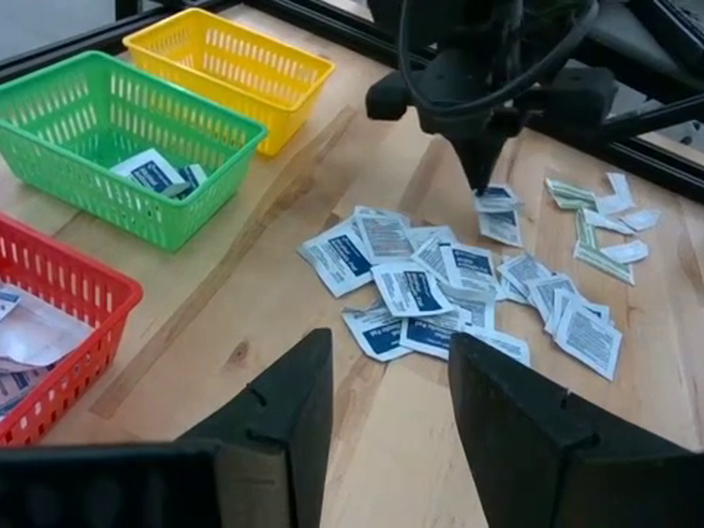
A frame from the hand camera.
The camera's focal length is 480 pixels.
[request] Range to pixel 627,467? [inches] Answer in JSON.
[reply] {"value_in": 1.9}
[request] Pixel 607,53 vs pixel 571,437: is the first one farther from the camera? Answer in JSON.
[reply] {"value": true}
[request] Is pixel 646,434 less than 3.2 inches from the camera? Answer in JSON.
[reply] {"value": true}
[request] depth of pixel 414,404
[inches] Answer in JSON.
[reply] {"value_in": 11.4}
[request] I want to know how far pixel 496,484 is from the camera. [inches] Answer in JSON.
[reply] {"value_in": 3.2}
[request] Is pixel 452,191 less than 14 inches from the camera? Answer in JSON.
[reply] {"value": false}
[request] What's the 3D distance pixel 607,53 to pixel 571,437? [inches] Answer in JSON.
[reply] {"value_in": 38.0}
